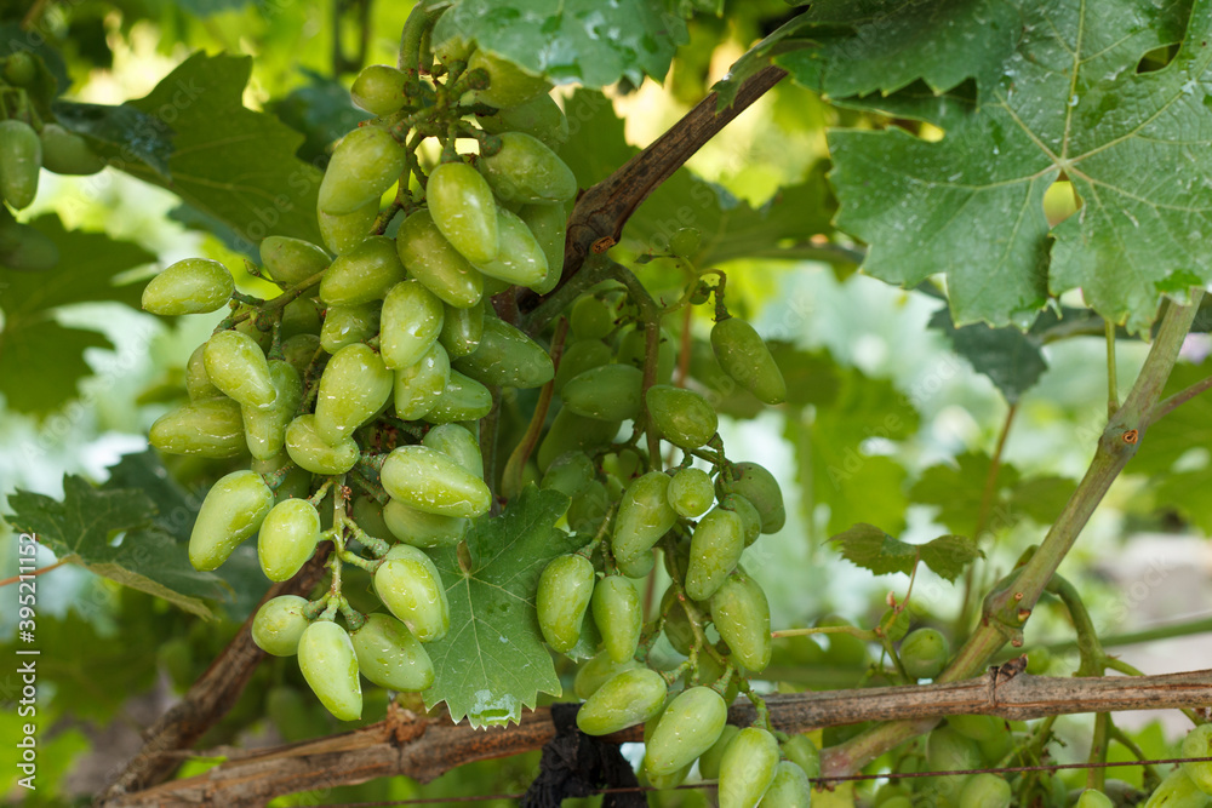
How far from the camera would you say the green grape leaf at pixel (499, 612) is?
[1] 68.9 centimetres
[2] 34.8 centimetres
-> 2
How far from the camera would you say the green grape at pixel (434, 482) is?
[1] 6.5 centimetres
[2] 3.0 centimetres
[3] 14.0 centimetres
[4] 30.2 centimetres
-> 4
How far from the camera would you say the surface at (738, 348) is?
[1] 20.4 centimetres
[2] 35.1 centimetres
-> 2
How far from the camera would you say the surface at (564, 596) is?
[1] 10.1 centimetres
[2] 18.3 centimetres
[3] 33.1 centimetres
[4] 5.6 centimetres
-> 3
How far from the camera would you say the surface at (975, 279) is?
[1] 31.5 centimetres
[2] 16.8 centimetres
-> 1
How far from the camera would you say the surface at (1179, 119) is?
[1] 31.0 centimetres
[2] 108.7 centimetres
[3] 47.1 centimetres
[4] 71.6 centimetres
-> 1
